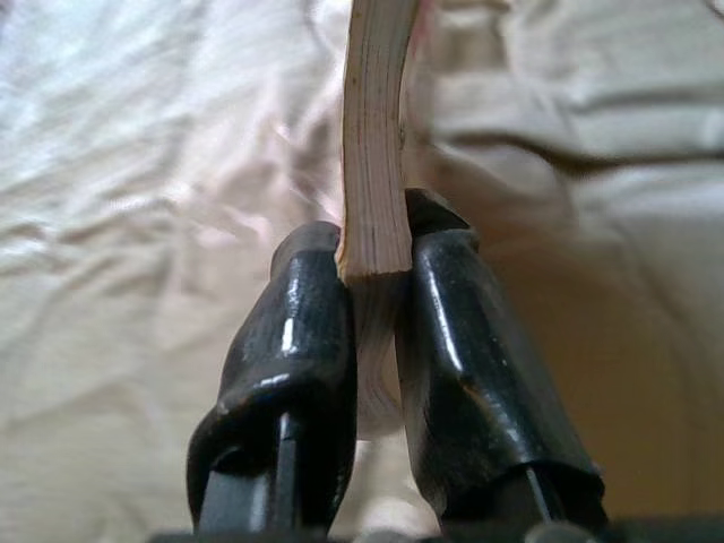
Between point [183, 66] and the thin book seen at [376, 148], the one lying at greater depth is point [183, 66].
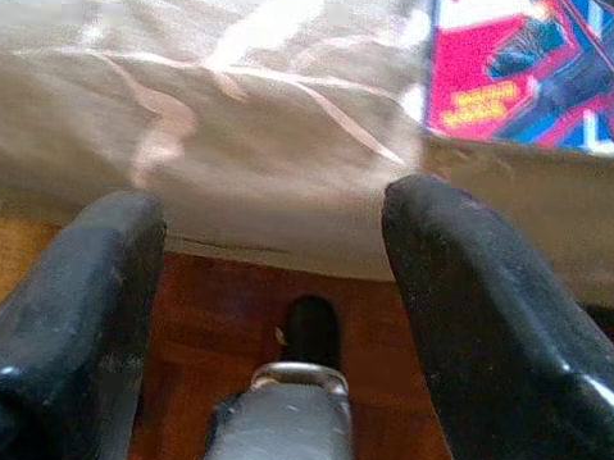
Between point [204, 369] and the comic book seen at [550, 58], the one lying at greater depth is point [204, 369].
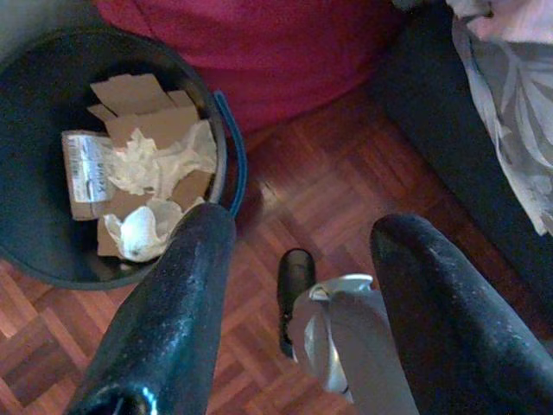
Between the black bin seen at [34, 251] and the wood parquet floor seen at [328, 181], the one lying at greater depth is the wood parquet floor.
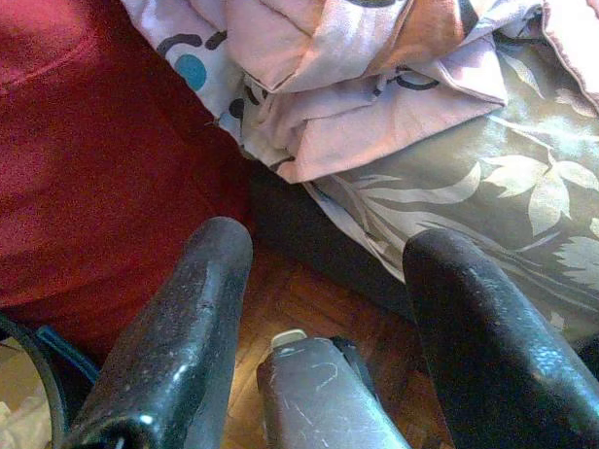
Between point [473, 28] and the wooden floor seen at [306, 301], the one lying at greater depth is the wooden floor seen at [306, 301].
